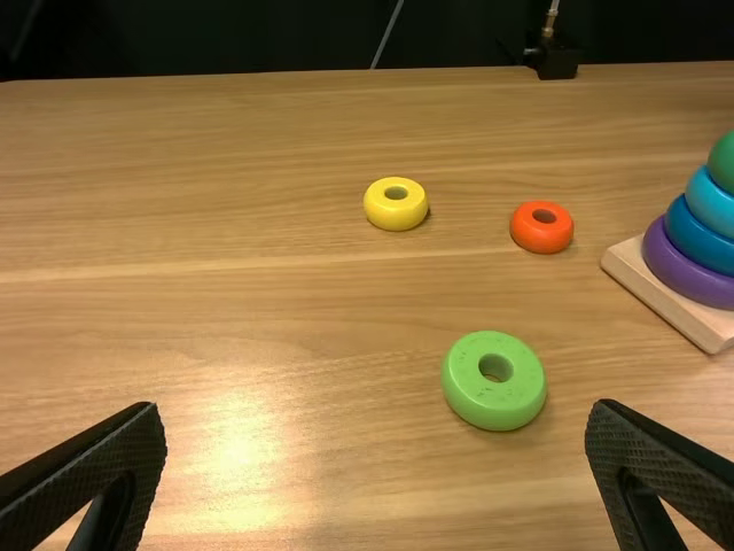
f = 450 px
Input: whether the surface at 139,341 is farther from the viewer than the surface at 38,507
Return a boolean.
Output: True
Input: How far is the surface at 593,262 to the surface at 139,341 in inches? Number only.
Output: 11.7
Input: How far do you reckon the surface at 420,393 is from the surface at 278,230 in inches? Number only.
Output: 6.6
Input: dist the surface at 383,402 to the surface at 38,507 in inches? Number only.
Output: 7.3
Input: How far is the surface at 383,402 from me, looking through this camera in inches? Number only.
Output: 9.2
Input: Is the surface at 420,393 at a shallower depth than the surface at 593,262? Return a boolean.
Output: True
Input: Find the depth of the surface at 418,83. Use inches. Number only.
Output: 21.0
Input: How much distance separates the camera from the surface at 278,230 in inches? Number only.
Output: 13.2
